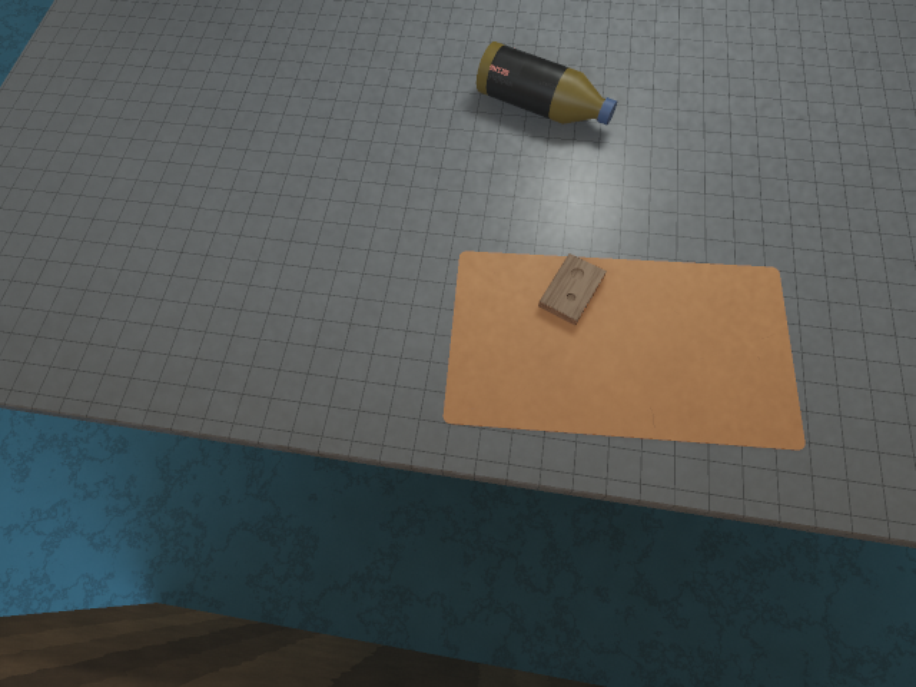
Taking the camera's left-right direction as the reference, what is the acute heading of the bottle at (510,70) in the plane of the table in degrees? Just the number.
29
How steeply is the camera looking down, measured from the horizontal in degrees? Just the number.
67
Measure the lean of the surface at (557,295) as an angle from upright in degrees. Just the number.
90
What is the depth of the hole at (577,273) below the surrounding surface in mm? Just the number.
4
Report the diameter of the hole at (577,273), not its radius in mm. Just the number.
15
